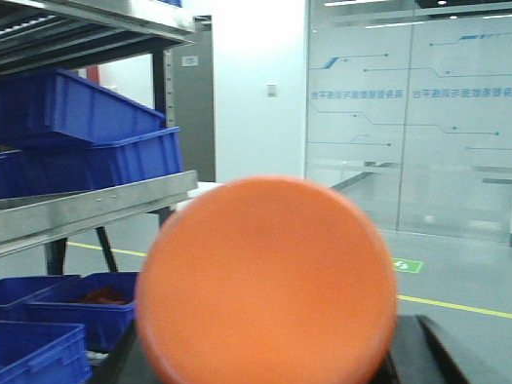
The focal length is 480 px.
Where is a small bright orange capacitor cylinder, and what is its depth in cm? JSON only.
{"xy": [265, 293], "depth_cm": 8.0}
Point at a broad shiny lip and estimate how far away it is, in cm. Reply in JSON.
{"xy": [67, 209], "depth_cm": 102.6}
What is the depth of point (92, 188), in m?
1.072
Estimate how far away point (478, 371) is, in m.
0.084
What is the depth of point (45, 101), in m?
1.049
